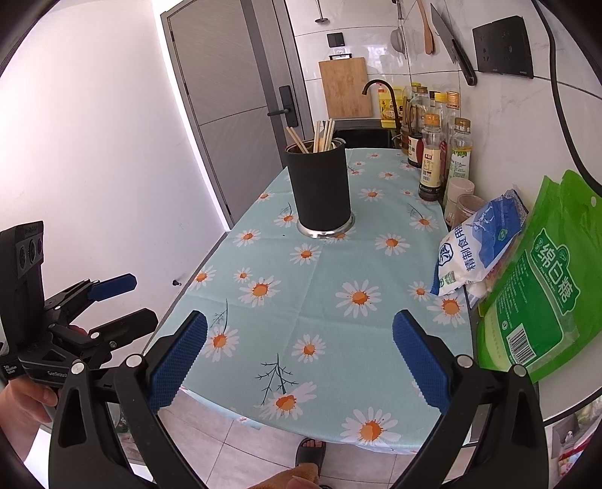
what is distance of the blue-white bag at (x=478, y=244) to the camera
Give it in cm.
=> 25.1 cm
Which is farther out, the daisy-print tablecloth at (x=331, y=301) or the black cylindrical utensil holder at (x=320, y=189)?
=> the black cylindrical utensil holder
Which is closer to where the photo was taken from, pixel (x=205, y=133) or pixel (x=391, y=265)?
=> pixel (x=391, y=265)
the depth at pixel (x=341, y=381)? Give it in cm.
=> 23.0 cm
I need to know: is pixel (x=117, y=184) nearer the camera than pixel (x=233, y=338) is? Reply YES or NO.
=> NO
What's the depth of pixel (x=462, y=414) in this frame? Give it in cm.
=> 4.0 cm
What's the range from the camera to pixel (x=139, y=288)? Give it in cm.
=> 127.3 cm
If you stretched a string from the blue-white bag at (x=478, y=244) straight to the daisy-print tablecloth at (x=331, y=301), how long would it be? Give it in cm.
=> 23.2 cm
